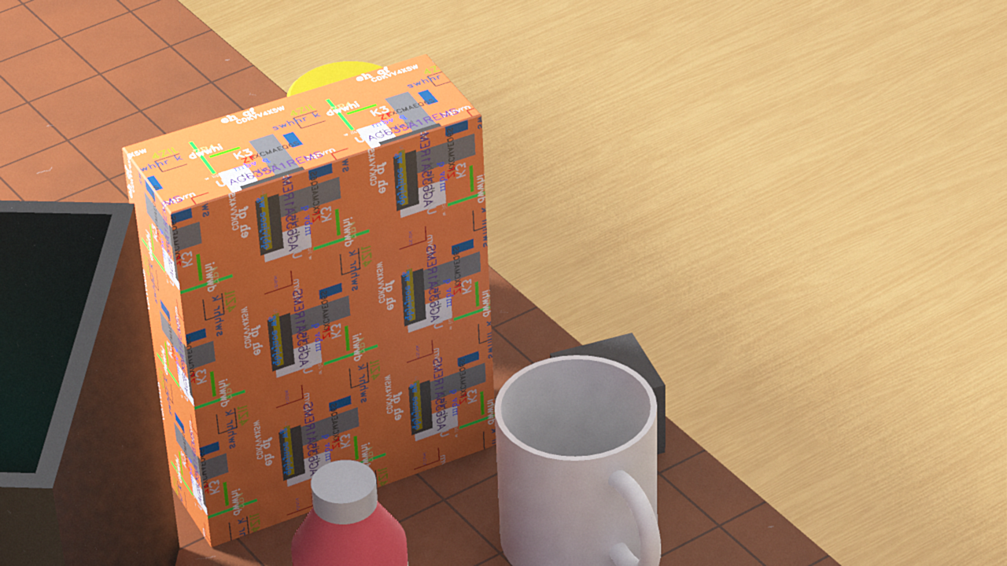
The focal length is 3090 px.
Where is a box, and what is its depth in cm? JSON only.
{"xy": [317, 292], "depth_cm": 152.0}
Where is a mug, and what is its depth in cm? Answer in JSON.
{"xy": [580, 490], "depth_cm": 150.9}
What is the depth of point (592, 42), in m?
3.310
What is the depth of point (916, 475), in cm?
274.8
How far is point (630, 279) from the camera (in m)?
2.985
